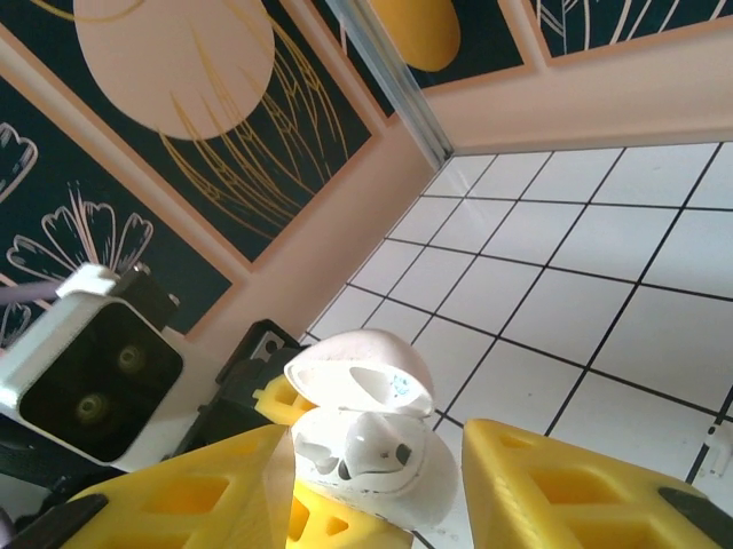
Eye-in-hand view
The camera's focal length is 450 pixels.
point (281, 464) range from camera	3 inches
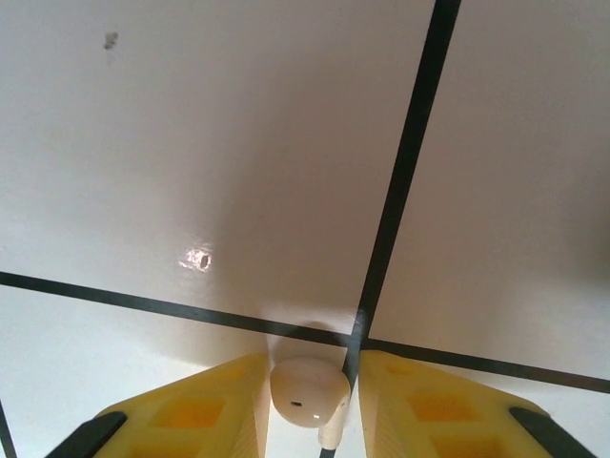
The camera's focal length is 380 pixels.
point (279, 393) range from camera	3 inches
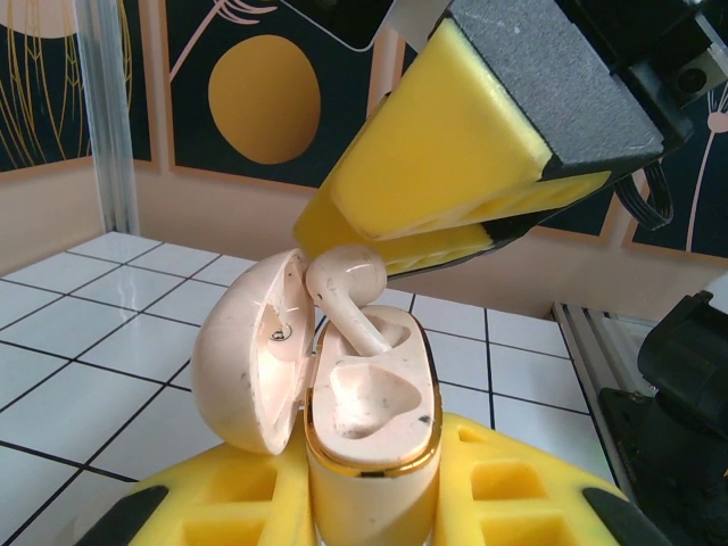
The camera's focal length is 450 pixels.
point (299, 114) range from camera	26 inches
